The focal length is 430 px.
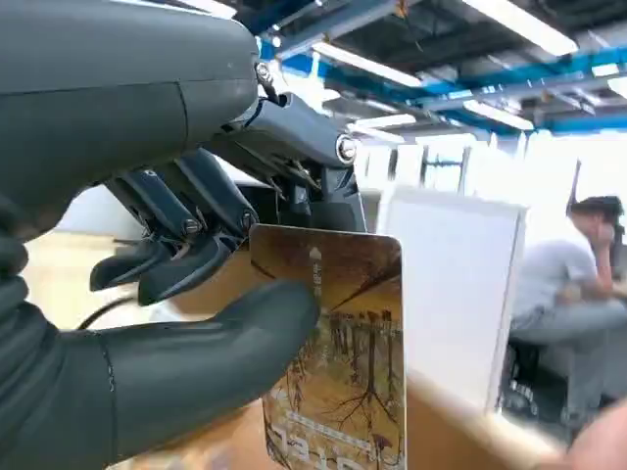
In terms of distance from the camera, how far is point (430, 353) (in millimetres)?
436

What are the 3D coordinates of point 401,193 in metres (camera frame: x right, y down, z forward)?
(0.082, -0.039, 0.399)

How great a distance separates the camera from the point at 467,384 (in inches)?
17.86

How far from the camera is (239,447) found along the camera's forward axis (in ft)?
0.854

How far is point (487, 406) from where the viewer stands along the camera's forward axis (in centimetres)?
46.4

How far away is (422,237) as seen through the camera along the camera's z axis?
416mm

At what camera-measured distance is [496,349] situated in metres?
0.463

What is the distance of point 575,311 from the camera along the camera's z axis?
76.79 inches

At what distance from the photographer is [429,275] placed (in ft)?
1.398

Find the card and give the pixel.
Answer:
[334, 353]

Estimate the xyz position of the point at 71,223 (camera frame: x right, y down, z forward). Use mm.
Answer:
(-852, -40, 1484)

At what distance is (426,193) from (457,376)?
0.651 ft

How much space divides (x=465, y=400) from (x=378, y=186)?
252mm
